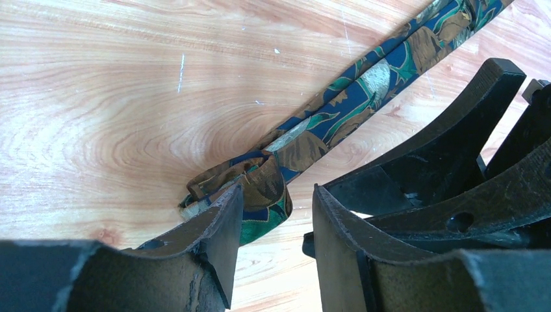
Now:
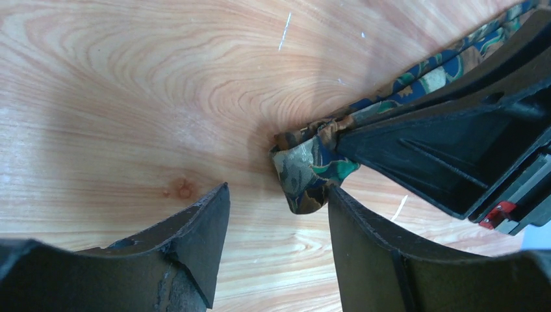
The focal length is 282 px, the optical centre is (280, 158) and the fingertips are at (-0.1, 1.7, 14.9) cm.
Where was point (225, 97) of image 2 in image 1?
[129, 149]
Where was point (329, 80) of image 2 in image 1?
[245, 104]
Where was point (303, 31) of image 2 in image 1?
[203, 67]
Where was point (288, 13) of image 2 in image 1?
[181, 56]
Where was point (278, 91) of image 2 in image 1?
[187, 130]
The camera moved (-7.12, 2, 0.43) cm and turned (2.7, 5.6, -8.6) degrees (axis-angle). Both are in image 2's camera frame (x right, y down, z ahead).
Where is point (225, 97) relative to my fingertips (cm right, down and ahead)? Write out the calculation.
Match in image 1: (129, 149)
Lens distortion: small
Without the rotation = (129, 149) rotated by (-2.7, -5.6, 8.6) degrees = (94, 136)
Parallax in x = 94 - 225 = -131 px
Pixels from centre = 94 - 280 = -186 px
Depth = (focal length * move right - pixels from centre * move ahead) / parallax = (282 * (-7.12) - (-186) * 0.43) / (-131) = (-2007.84 - (-79.98)) / (-131) = -1927.86 / (-131) = 14.7 cm
Right of the camera = (x - centre x) * depth / focal length = (225 - 280) * 14.7 / 282 = -2.9 cm
Down from the camera = (y - centre y) * depth / focal length = (97 - 158) * 14.7 / 282 = -3.2 cm
From the fingertips = (right, down, depth) - fingertips = (-2.9, -3.2, 14.7) - (-0.1, 1.7, 14.9) = (-2.8, -4.9, -0.2) cm
Between the fingers? no
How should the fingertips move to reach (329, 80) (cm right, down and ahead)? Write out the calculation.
Match in image 1: (245, 104)
Lens distortion: small
Without the rotation = (245, 104) rotated by (-2.7, -5.6, 8.6) degrees = (225, 110)
Parallax in x = 225 - 329 = -104 px
Pixels from centre = 225 - 280 = -55 px
Depth = (focal length * move right - pixels from centre * move ahead) / parallax = (282 * (-7.12) - (-55) * 0.43) / (-104) = (-2007.84 - (-23.65)) / (-104) = -1984.19 / (-104) = 19.1 cm
Right of the camera = (x - centre x) * depth / focal length = (329 - 280) * 19.1 / 282 = 3.3 cm
Down from the camera = (y - centre y) * depth / focal length = (80 - 158) * 19.1 / 282 = -5.3 cm
From the fingertips = (right, down, depth) - fingertips = (3.3, -5.3, 19.1) - (-0.1, 1.7, 14.9) = (3.4, -7.0, 4.2) cm
Between the fingers? no
